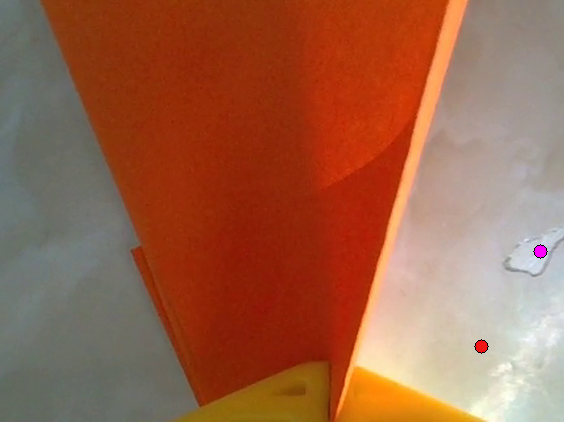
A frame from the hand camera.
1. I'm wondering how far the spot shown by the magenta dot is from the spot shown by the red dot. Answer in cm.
Looks like 2.2 cm.
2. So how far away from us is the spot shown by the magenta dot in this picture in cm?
Around 10.0 cm.
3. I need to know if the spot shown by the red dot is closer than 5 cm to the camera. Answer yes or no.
no
